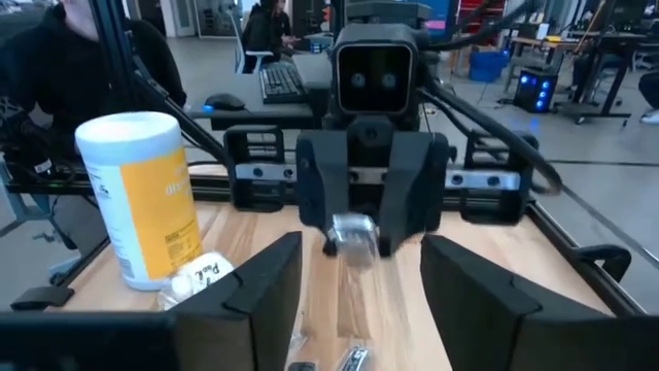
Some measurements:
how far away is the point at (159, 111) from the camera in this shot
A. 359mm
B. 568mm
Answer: B
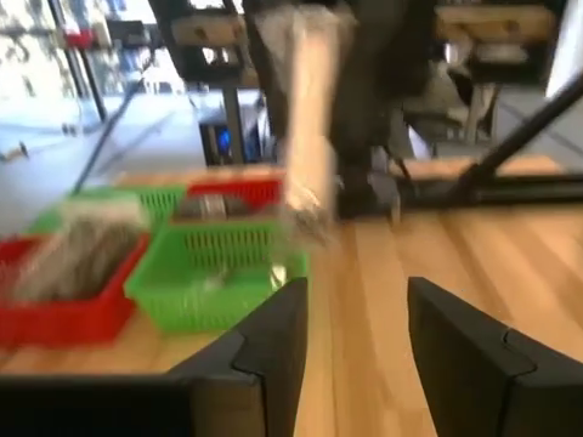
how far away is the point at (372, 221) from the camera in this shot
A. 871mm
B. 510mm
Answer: B
